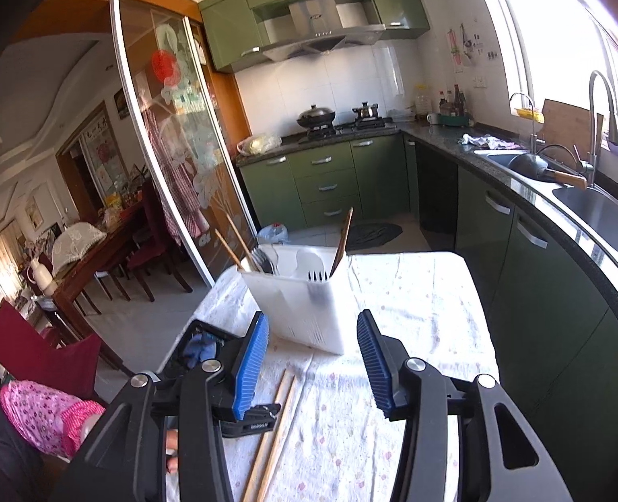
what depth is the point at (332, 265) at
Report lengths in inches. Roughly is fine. ~13 inches.
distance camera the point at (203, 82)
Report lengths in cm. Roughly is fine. ~137 centimetres.
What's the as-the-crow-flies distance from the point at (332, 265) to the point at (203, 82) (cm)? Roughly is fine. ~181 centimetres.
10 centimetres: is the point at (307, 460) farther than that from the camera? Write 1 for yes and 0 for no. 1
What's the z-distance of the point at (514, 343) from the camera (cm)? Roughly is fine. ~53 centimetres.
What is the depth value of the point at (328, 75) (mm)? ~1813 millimetres.
